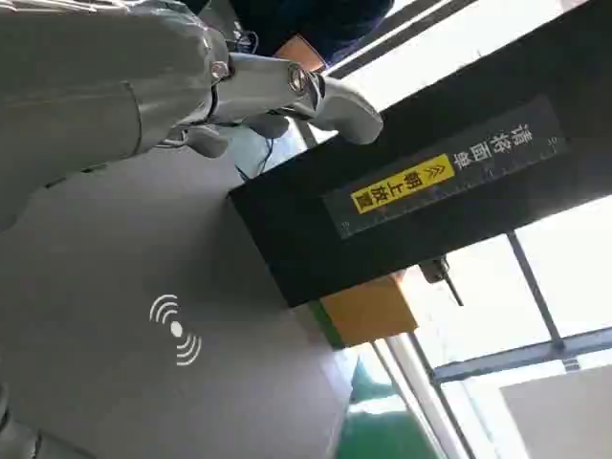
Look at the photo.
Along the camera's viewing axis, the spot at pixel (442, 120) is 0.358 m out.
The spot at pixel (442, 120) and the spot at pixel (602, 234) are 2.151 m apart.
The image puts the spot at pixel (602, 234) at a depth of 2.057 m.
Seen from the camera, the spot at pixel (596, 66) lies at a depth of 0.319 m.
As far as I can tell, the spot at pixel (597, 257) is 2.088 m from the camera.
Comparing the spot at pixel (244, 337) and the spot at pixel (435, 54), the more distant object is the spot at pixel (435, 54).
